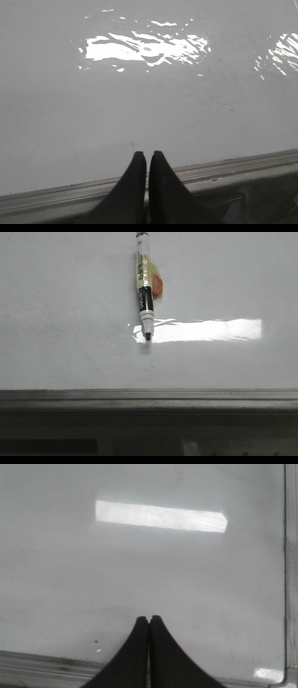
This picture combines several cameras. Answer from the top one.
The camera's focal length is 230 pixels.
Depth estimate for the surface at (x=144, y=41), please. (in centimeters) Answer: I'd estimate 20.1 cm.
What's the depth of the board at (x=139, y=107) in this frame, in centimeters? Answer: Estimated at 18.7 cm.
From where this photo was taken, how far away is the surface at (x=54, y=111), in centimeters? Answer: It's about 17.3 cm away.
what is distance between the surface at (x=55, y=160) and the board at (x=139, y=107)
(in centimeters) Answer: Best guess: 7.3 cm.
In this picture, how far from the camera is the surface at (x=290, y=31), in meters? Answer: About 0.242 m from the camera.
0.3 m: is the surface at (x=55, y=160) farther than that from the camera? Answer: No.
